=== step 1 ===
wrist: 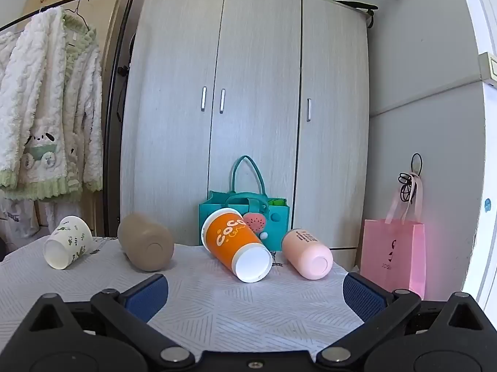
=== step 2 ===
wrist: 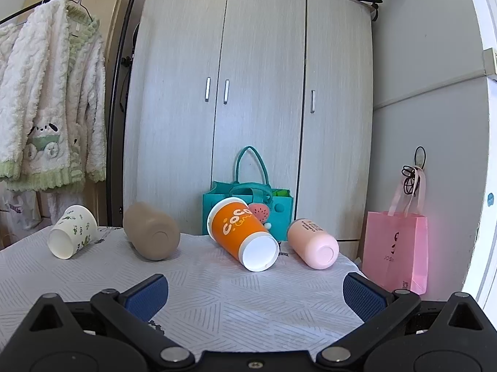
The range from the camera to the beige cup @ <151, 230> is 374mm.
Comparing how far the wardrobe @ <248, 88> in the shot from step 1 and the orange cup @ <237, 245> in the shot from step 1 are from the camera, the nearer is the orange cup.
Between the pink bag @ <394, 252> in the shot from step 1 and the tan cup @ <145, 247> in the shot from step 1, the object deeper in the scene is the pink bag.
